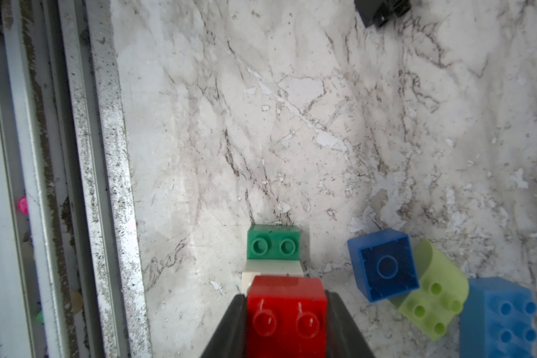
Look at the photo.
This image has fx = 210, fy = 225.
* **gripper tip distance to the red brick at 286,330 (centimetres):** 1.8
